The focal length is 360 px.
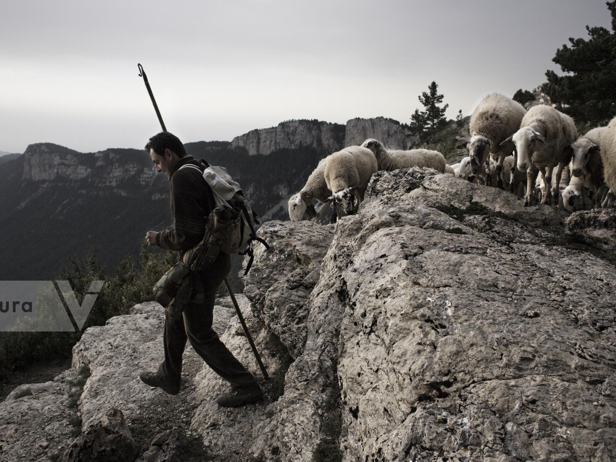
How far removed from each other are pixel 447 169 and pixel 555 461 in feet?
36.7

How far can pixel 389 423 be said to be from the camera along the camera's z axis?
2.64 meters

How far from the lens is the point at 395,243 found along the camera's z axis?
12.7ft

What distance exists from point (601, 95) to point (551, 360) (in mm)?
20256

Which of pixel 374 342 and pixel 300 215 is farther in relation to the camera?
pixel 300 215

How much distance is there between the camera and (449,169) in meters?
12.0

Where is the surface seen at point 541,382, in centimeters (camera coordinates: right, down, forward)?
(139, 91, 218)

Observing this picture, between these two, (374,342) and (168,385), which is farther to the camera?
(168,385)

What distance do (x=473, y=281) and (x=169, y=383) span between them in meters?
4.02

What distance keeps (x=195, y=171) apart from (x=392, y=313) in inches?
101

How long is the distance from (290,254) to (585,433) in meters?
4.50

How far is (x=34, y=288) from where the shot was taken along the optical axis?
14.4 metres

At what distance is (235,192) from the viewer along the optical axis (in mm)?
4033

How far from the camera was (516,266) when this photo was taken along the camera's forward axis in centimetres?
336

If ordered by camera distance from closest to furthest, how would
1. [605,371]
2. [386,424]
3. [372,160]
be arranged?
[605,371], [386,424], [372,160]

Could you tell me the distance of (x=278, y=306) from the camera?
5226 millimetres

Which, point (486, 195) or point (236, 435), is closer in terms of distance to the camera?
point (236, 435)

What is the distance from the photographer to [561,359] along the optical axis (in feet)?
7.65

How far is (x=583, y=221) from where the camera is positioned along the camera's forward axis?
4159 mm

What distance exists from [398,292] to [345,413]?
1.17 meters

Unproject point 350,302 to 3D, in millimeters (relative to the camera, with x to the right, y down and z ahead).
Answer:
(446, 742, 3781)

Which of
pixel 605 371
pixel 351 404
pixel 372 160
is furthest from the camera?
pixel 372 160

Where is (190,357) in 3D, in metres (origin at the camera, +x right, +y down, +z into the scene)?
(-2.12, 2.28, 6.43)
